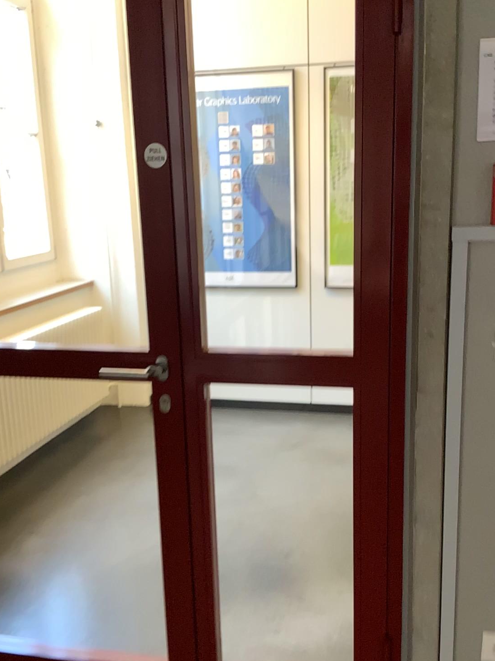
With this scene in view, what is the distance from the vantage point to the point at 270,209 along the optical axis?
4.53 m

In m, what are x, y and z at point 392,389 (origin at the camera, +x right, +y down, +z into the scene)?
(0.36, 0.15, 1.82)

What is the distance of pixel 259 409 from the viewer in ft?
16.0

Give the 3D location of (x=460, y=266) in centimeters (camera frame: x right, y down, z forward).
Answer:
(49, -15, 168)

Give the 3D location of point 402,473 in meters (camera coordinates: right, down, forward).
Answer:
(0.40, 0.37, 1.85)

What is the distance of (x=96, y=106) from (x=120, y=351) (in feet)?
10.1

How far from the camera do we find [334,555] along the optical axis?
9.79ft

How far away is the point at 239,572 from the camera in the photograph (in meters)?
2.86

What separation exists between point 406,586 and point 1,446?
8.05 feet

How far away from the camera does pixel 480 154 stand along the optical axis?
1.62 m

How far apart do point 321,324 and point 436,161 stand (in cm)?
302

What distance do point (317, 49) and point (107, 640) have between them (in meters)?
3.35

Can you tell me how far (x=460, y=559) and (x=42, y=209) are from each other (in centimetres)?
375

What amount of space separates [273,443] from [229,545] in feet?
4.11

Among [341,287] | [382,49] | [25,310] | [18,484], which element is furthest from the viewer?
[341,287]

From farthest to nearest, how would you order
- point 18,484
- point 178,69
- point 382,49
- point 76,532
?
1. point 18,484
2. point 76,532
3. point 178,69
4. point 382,49

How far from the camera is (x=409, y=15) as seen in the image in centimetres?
161

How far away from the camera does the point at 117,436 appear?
4418 millimetres

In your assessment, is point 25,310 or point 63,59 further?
point 63,59

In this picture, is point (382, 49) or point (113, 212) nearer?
point (382, 49)

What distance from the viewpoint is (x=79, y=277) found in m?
4.91

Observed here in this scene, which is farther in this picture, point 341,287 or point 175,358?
point 341,287

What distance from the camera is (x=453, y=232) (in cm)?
166
